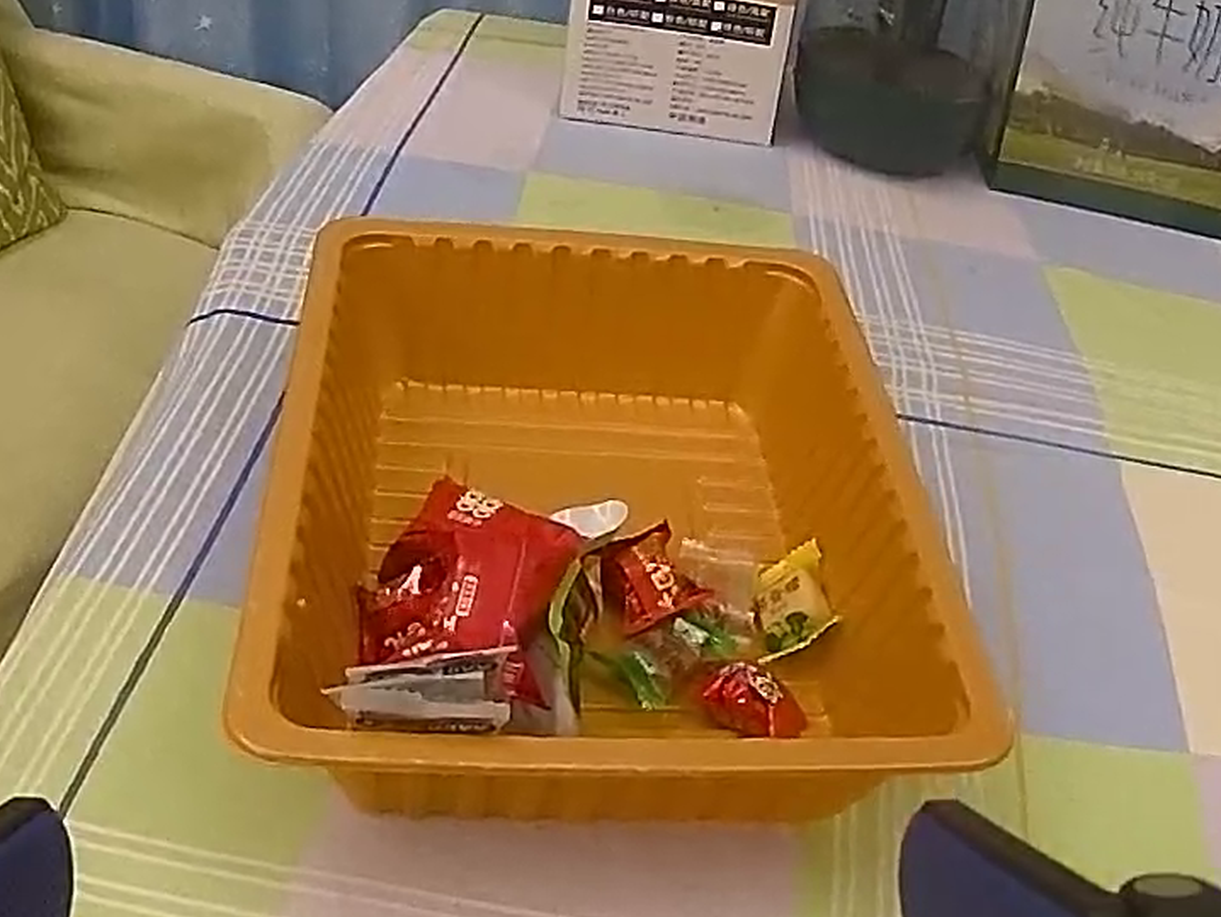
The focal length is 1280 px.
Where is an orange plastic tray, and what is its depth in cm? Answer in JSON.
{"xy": [624, 278], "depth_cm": 51.2}
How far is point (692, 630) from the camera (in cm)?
41.4
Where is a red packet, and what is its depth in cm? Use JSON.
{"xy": [446, 592], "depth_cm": 38.2}
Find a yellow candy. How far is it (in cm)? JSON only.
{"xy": [795, 601], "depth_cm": 42.3}
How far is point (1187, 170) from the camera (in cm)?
69.6
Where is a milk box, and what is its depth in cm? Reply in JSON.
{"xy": [1203, 56], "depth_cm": 65.0}
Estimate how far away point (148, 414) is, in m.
0.511
